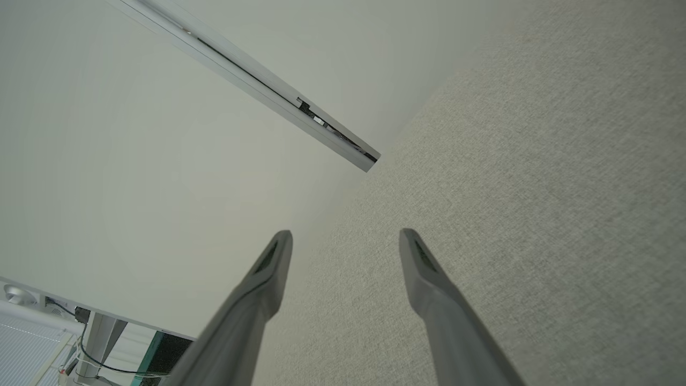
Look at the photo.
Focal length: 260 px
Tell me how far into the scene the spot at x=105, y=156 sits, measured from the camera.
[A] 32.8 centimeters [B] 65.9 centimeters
[B]
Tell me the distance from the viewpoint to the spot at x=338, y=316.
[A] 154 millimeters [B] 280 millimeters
[B]
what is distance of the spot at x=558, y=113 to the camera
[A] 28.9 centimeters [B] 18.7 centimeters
[B]
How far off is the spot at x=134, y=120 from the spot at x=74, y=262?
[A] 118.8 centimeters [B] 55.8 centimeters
[B]
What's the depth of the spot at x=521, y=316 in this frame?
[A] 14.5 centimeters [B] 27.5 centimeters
[A]
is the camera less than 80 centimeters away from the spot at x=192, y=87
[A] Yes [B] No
[A]
